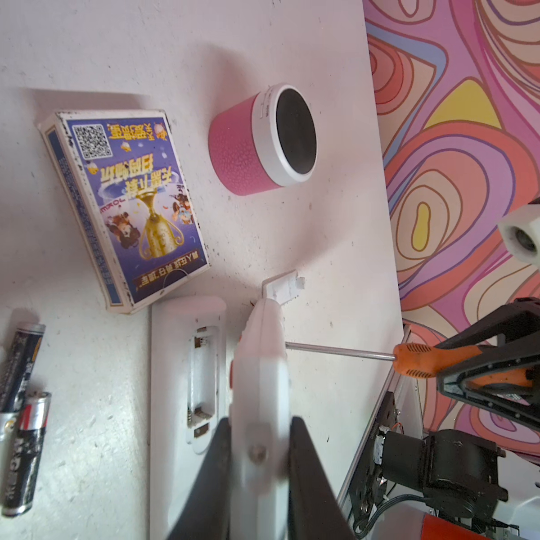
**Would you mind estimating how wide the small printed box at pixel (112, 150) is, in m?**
~0.059 metres

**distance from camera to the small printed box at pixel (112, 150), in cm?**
~14.4 centimetres

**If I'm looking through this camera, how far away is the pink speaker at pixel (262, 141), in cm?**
~19.1 centimetres

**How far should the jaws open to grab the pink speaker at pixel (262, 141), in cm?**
~7.8 centimetres

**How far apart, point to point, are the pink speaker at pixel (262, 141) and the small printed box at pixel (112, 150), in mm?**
~89 millimetres

